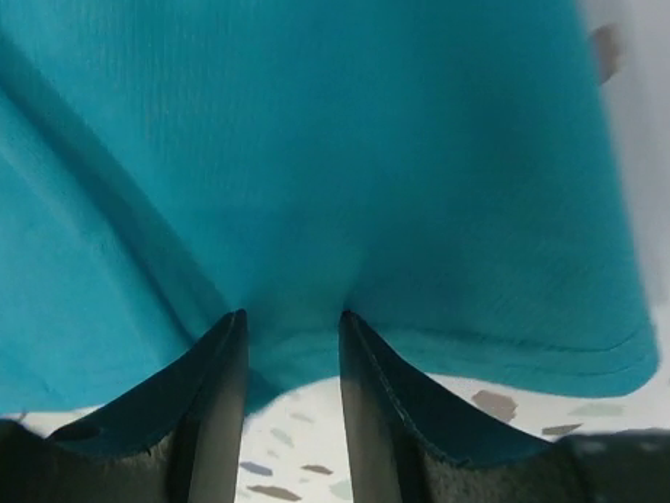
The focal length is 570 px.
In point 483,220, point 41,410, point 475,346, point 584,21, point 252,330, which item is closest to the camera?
point 584,21

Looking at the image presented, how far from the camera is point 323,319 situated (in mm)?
153

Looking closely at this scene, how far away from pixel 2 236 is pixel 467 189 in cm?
13.3

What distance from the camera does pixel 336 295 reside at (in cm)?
14.6

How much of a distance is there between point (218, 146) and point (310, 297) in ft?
0.158

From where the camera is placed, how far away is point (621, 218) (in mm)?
112

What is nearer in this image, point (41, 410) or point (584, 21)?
point (584, 21)

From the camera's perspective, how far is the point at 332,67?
10.3cm

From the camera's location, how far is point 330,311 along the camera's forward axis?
150mm

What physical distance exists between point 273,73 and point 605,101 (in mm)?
59

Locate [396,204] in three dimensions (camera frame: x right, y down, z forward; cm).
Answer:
(1.3, -1.0, 12.1)

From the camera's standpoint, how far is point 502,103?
0.332 ft

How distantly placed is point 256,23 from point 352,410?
7.7 centimetres

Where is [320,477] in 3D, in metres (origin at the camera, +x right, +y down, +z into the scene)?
(-0.007, 0.099, 0.249)

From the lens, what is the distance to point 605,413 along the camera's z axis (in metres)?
0.172

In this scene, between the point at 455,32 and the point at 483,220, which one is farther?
the point at 483,220

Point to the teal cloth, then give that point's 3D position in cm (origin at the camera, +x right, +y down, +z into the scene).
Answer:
(256, 85), at (-1.5, -3.2, 10.8)

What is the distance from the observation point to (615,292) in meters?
0.123
